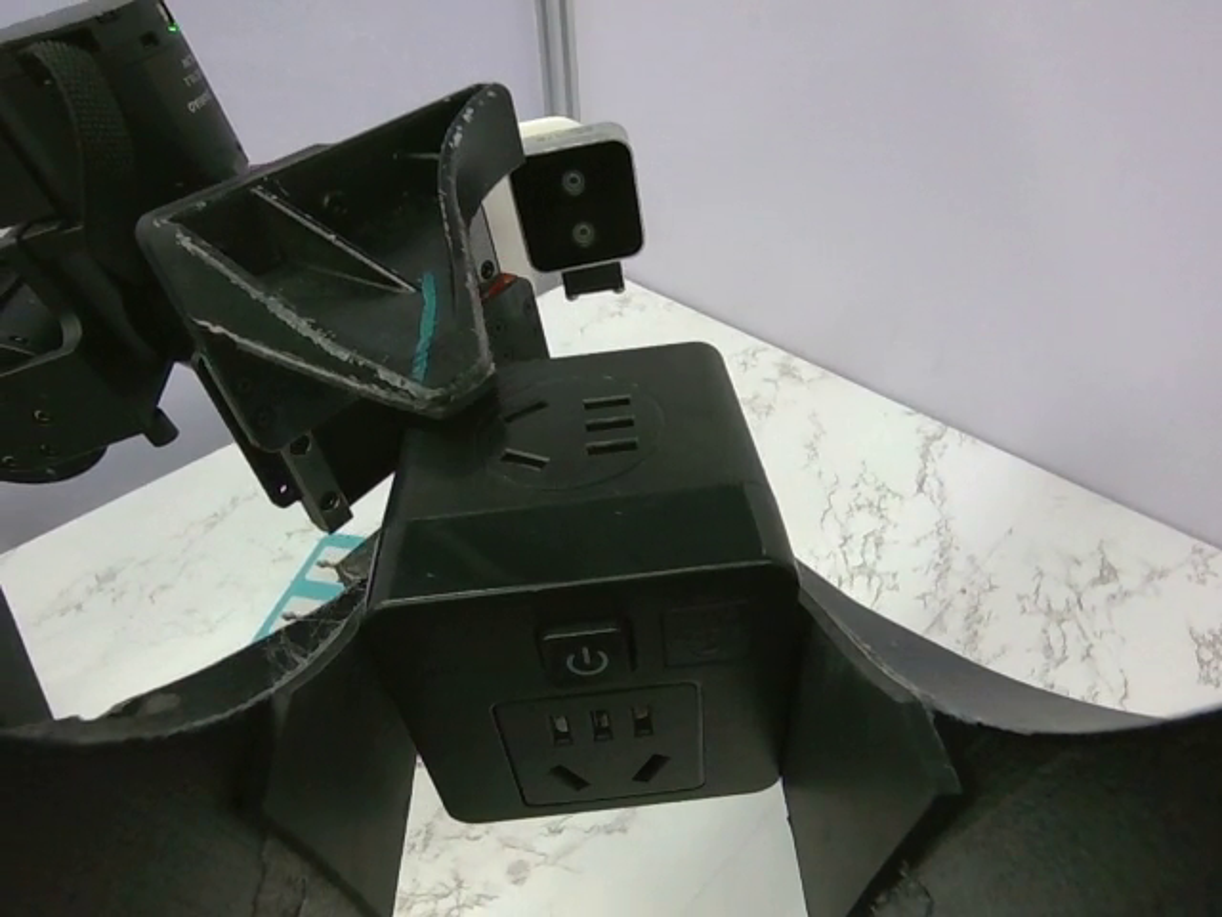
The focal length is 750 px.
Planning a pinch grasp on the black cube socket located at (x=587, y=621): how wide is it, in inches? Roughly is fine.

2 inches

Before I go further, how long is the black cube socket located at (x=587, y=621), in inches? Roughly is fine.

3 inches

